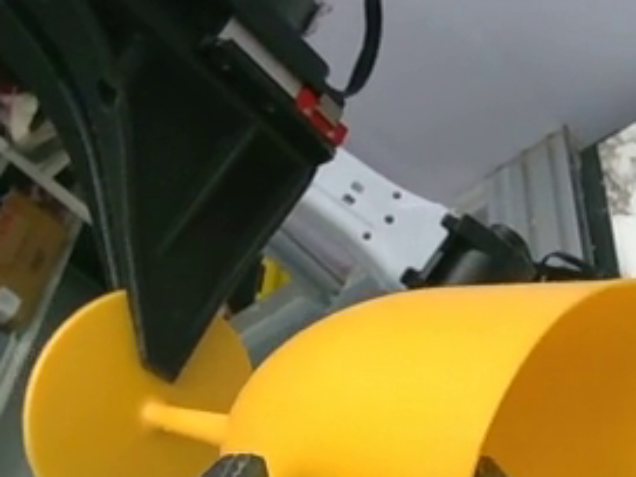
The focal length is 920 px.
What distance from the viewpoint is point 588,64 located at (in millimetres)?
834

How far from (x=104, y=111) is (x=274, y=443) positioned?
5.19 inches

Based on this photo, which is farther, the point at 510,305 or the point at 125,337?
the point at 125,337

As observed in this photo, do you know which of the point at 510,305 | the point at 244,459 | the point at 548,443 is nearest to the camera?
the point at 244,459

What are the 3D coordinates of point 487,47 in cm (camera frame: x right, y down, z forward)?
(15.3, -16.9, 83.9)

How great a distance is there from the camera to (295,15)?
0.997ft

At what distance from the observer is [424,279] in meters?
0.595

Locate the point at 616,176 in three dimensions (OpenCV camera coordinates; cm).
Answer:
(25.8, -5.3, 78.5)

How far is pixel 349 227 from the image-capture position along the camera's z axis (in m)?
0.609

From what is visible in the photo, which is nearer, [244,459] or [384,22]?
[244,459]

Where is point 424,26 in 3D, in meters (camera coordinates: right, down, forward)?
(0.096, -0.185, 0.834)

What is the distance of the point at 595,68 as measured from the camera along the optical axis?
83.5 cm

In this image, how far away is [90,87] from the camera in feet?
0.884

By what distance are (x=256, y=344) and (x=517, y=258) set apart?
0.510 m

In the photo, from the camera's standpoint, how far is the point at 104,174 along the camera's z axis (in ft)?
0.894

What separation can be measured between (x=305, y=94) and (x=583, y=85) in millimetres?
625

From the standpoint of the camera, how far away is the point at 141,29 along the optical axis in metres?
0.268

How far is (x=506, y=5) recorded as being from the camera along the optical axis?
2.662 feet

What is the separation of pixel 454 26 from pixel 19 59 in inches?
23.54

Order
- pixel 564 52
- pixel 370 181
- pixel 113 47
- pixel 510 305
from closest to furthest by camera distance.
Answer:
pixel 510 305, pixel 113 47, pixel 370 181, pixel 564 52

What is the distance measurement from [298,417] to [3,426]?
8.515ft
